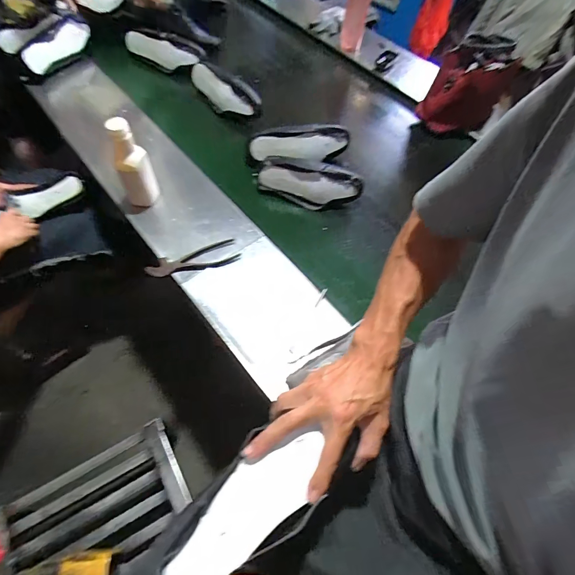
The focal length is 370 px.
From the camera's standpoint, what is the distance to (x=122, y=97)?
1.151m

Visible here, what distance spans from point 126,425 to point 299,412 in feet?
4.216

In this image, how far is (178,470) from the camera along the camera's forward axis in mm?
989

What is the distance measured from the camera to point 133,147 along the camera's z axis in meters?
0.767

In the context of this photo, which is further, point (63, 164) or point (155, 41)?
point (63, 164)

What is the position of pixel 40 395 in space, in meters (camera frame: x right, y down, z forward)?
(-0.867, 0.378, 1.285)

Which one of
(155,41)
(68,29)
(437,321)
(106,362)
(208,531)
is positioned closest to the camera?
(208,531)

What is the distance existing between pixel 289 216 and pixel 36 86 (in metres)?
0.870

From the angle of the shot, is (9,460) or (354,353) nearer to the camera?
(354,353)

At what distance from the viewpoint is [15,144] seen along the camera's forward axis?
1349 millimetres

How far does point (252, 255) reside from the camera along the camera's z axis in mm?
837

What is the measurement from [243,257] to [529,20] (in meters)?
1.452

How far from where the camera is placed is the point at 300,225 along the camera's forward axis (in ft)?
3.325

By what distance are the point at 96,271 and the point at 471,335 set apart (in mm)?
1080

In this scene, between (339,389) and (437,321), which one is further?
(437,321)

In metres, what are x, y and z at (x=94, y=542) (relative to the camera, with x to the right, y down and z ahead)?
(-0.469, 0.619, 0.888)

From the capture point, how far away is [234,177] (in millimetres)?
1296

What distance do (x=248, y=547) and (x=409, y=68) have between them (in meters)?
1.565

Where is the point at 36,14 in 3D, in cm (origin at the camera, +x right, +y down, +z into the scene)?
(-85.9, -93.3, 125.2)

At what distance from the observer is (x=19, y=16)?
1.238m

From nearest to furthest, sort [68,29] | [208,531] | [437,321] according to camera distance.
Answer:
[208,531]
[437,321]
[68,29]

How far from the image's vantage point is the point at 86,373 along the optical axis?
1.338 m

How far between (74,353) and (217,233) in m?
0.814
